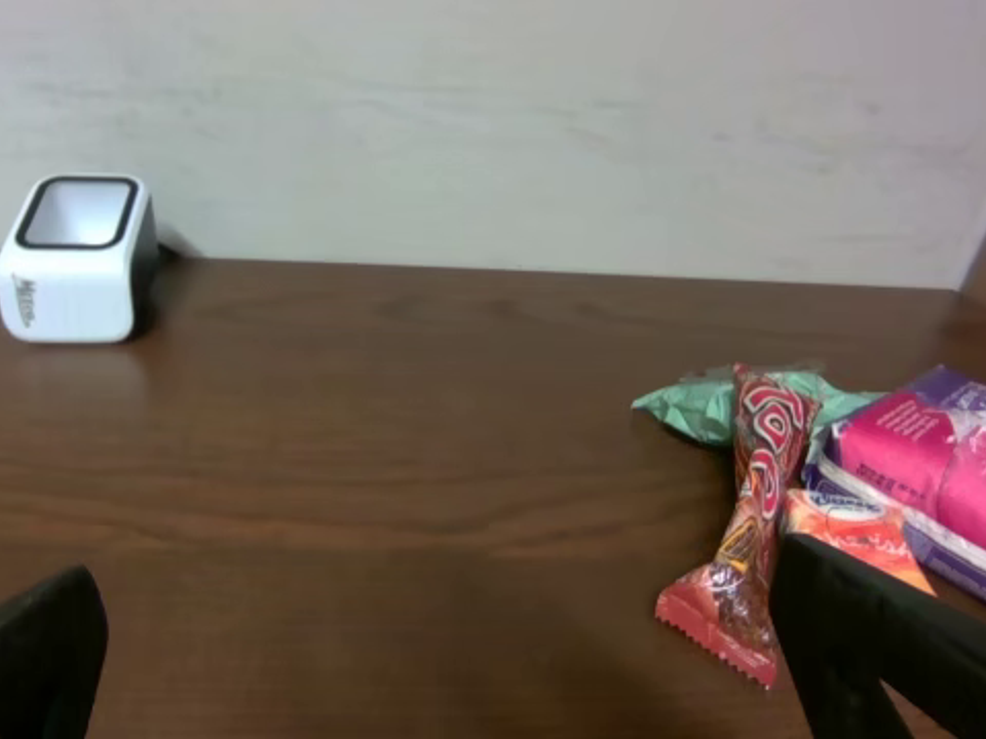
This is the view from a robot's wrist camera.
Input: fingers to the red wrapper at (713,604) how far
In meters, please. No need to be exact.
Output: 0.23
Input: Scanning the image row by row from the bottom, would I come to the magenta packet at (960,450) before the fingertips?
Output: no
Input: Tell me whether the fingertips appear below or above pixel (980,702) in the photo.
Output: above
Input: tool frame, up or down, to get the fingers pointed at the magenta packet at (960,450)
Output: down
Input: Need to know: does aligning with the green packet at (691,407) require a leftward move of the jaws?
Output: no
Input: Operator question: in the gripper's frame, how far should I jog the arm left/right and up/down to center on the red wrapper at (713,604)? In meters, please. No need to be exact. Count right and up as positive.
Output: (0.12, -0.14)
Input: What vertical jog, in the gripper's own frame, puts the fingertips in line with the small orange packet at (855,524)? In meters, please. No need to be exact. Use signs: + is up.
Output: -0.13
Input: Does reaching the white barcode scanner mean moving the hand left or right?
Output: left
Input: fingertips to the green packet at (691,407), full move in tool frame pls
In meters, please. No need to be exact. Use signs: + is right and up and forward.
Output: (0.16, -0.11, 0.28)
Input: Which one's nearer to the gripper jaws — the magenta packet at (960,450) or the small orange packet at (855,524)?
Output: small orange packet
